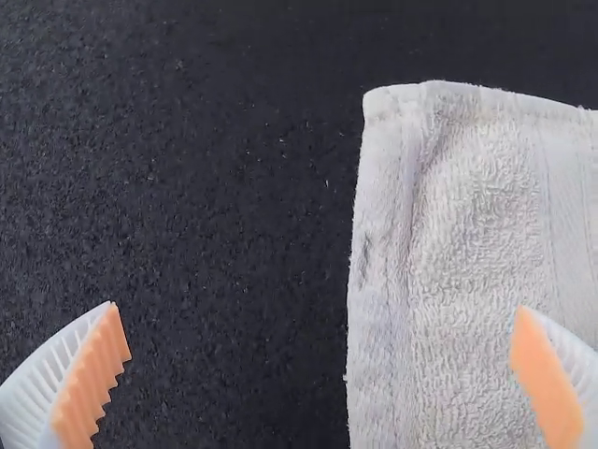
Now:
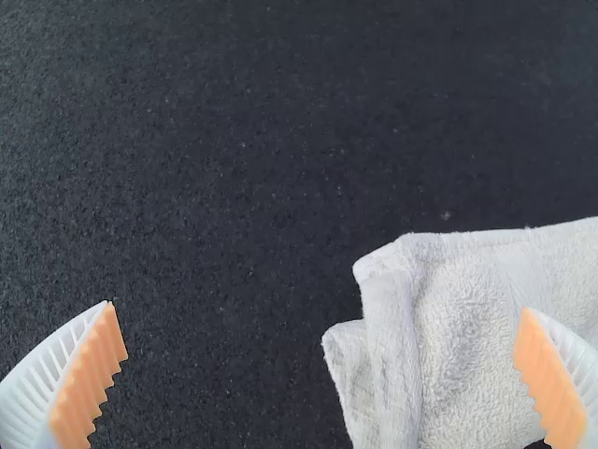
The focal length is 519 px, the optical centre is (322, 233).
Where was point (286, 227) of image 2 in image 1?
out of view
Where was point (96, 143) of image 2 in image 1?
hidden
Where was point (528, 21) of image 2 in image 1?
out of view
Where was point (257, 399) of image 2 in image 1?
out of view
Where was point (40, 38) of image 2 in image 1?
out of view
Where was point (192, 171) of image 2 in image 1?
out of view
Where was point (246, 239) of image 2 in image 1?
out of view
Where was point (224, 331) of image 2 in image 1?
out of view
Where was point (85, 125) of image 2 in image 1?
hidden
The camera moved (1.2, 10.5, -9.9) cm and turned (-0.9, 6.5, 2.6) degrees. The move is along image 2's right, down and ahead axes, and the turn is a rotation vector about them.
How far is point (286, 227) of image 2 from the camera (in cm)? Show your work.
Same point in image 1: out of view, so can't triangulate
Depth by eye ≈ 22.1 cm
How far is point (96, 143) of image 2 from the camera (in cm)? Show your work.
Same point in image 1: hidden, so can't triangulate
Depth by eye ≈ 22.5 cm
